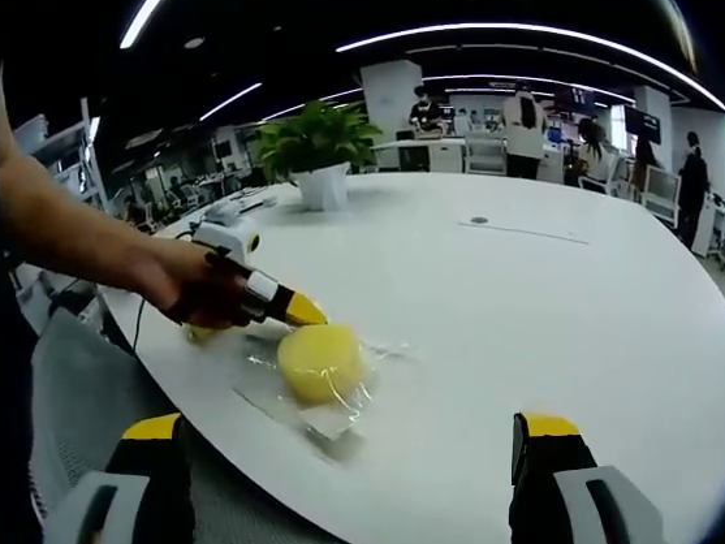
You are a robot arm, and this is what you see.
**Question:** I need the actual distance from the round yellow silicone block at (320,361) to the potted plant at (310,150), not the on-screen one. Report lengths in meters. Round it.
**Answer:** approximately 0.63m

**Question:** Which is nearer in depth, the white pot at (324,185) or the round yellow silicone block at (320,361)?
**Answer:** the round yellow silicone block

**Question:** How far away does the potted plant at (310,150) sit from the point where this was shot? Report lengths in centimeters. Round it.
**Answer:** approximately 66cm

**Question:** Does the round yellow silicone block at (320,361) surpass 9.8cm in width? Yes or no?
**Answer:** no

